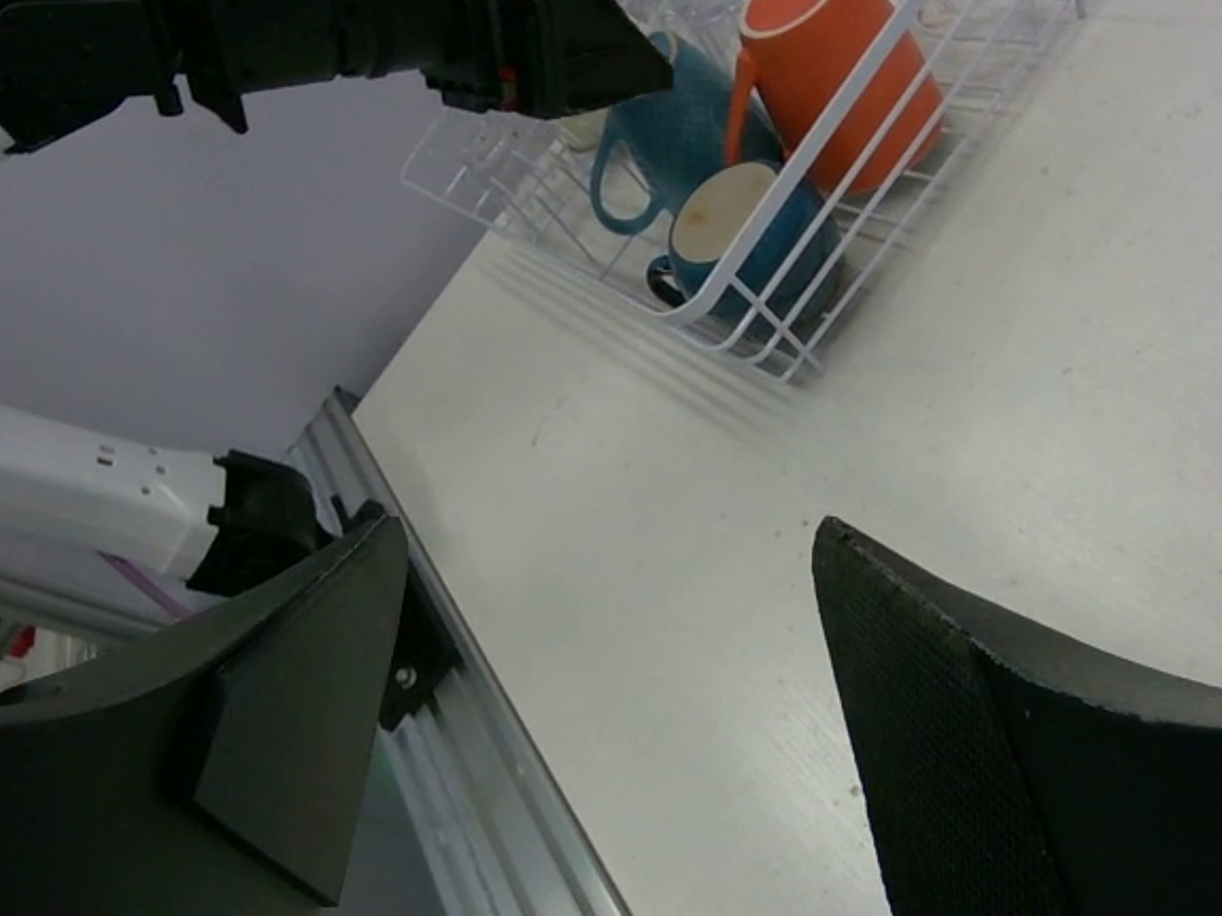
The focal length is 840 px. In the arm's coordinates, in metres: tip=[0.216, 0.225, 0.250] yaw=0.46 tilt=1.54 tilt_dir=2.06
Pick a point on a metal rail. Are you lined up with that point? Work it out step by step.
Metal rail: pixel (445, 744)
Going straight down, the gripper lands at: (1038, 780)
Error right in the image ≈ -0.313 m
Error up in the image ≈ 0.067 m
Image right, in the arm's axes = (cos(yaw), sin(yaw)) = (cos(0.46), sin(0.46)) = (0.896, 0.444)
Image up, in the arm's axes = (-sin(yaw), cos(yaw)) = (-0.444, 0.896)
Move = error right · image right + error up · image up = -0.313 · (0.896, 0.444) + 0.067 · (-0.444, 0.896) = (-0.310, -0.079) m
Target = tip + move = (0.216, 0.225) + (-0.310, -0.079) = (-0.094, 0.146) m
Length of the move = √((-0.310)² + (-0.079)²) = 0.320 m
Lined up (within 0.02 m)? 0.320 ≥ 0.02, so no
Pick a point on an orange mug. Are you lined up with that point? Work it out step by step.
Orange mug: pixel (834, 45)
Going straight down, the gripper lands at: (1038, 780)
Error right in the image ≈ 0.032 m, ignoring height (the point only appears left of the landing spot because of the viewpoint)
Error up in the image ≈ 0.295 m
Image right, in the arm's axes = (cos(yaw), sin(yaw)) = (cos(0.46), sin(0.46)) = (0.896, 0.444)
Image up, in the arm's axes = (-sin(yaw), cos(yaw)) = (-0.444, 0.896)
Move = error right · image right + error up · image up = 0.032 · (0.896, 0.444) + 0.295 · (-0.444, 0.896) = (-0.102, 0.279) m
Target = tip + move = (0.216, 0.225) + (-0.102, 0.279) = (0.114, 0.504) m
Length of the move = √((-0.102)² + 0.279²) = 0.297 m
Lined up (within 0.02 m)? 0.297 ≥ 0.02, so no
